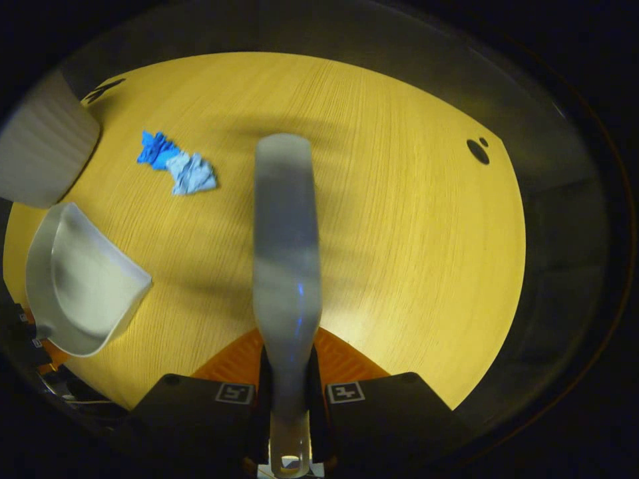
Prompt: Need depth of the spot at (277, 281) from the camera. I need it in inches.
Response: 3.8 inches

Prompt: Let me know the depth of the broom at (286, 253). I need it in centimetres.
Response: 10.0 centimetres

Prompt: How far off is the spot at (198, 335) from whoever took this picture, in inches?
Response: 5.9 inches

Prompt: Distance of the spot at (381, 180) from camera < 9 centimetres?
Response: no

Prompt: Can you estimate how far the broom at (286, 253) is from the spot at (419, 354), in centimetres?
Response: 20.3 centimetres

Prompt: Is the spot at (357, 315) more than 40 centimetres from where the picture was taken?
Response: no

